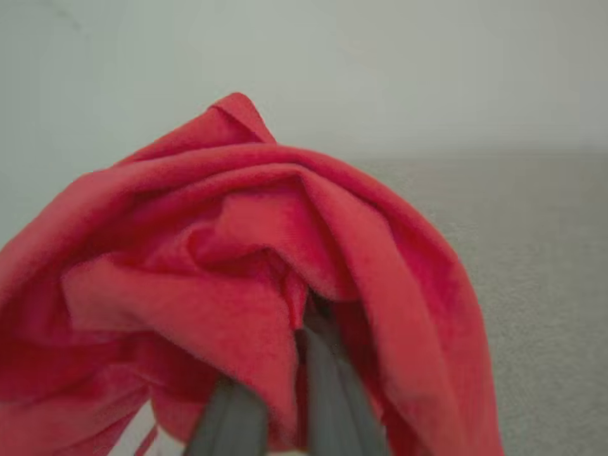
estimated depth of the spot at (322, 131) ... 43.4 cm
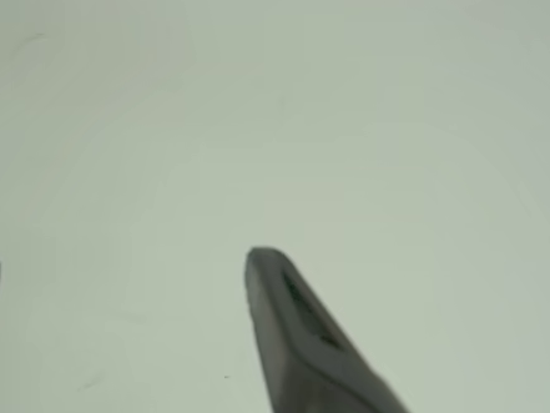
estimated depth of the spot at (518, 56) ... 61.2 cm
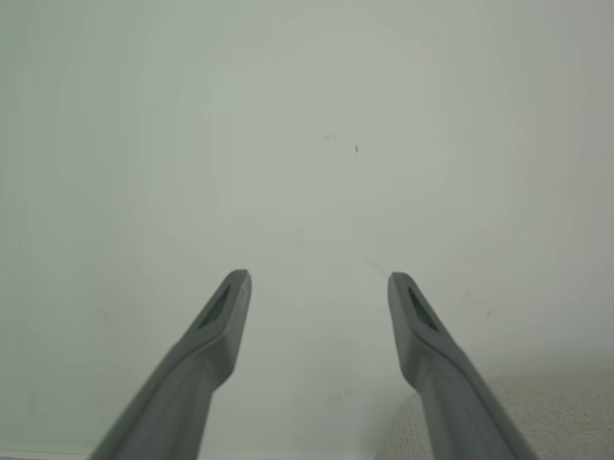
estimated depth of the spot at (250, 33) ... 43.6 cm
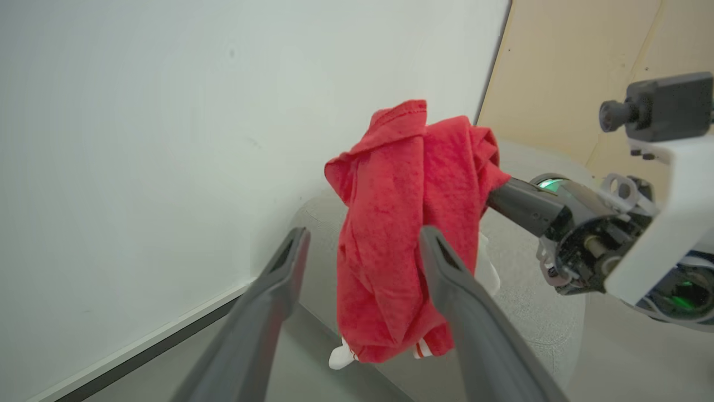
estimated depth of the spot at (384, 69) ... 78.7 cm
